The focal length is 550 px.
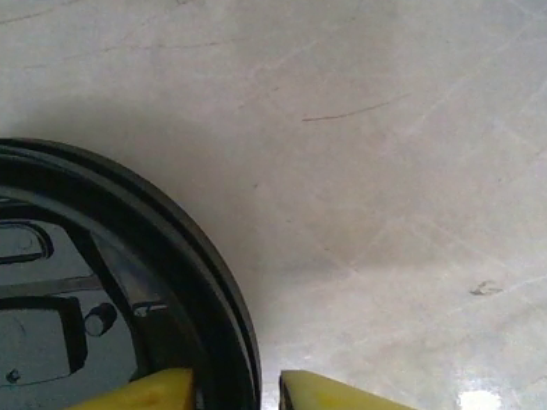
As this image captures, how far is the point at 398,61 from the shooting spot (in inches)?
3.88

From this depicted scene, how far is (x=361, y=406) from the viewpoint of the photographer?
77 mm

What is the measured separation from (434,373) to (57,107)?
0.094 meters

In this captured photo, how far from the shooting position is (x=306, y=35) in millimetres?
98

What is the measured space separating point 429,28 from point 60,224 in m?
0.075

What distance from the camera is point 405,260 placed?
11.0cm

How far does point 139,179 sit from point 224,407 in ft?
0.138

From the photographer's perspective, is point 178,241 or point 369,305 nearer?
point 178,241

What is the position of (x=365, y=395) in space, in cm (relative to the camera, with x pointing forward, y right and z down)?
(8.1, 1.3, 2.7)

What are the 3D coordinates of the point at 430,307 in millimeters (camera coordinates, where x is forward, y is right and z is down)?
(113, 31, 21)

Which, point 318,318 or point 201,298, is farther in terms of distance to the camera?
point 318,318

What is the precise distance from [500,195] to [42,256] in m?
0.087

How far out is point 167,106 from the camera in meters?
0.103

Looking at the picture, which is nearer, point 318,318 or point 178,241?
point 178,241

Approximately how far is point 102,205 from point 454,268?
0.068m

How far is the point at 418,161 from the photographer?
0.104 meters

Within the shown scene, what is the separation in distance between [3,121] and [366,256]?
7.8 cm

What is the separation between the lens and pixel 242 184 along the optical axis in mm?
107

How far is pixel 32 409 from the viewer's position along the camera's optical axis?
10.6 centimetres

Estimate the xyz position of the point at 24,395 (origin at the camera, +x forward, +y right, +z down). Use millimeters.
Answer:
(105, -50, 38)

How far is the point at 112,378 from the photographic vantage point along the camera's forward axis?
4.12 inches
